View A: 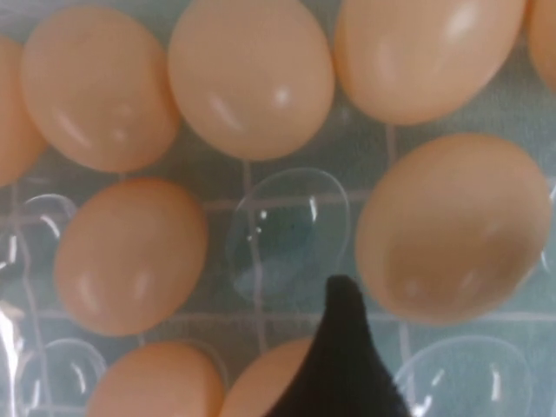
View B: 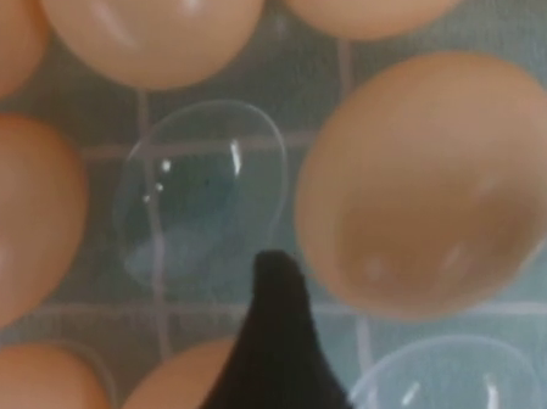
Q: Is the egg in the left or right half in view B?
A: Right.
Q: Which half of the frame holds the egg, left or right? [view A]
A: Right.
